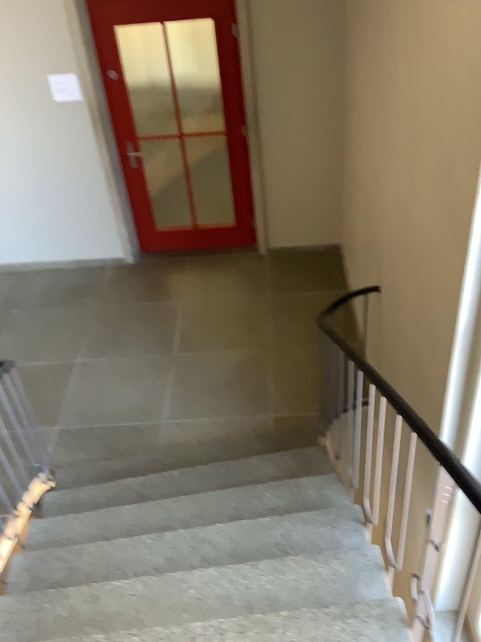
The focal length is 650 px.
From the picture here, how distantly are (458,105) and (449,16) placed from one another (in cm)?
29

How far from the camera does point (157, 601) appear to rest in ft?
8.49

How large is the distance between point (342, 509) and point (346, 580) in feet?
1.98

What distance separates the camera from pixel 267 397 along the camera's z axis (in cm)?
450

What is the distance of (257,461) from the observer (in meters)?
3.84

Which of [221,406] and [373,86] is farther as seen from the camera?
[221,406]

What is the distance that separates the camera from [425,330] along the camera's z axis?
8.57 feet

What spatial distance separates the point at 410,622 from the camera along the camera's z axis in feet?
7.31

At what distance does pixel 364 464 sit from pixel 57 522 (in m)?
1.64

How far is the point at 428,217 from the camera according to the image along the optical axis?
2434 millimetres

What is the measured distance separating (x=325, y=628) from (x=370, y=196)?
8.48 ft

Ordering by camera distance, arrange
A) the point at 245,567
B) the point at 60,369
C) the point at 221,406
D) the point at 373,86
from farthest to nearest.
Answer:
the point at 60,369 > the point at 221,406 > the point at 373,86 > the point at 245,567

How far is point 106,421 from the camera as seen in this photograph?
446 cm

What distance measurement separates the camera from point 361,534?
2856 mm

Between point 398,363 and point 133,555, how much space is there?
5.25ft

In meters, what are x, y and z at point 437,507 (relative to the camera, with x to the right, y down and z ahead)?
(0.81, 0.76, 2.64)

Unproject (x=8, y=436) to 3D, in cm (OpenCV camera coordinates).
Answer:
(-123, 62, 349)

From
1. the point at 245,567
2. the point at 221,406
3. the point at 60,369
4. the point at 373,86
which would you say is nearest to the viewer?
the point at 245,567

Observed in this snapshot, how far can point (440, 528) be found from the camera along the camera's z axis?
2.68 metres

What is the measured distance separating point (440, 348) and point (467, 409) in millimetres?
247

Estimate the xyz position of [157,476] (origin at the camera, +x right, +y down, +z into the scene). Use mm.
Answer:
(-487, 914, 3844)
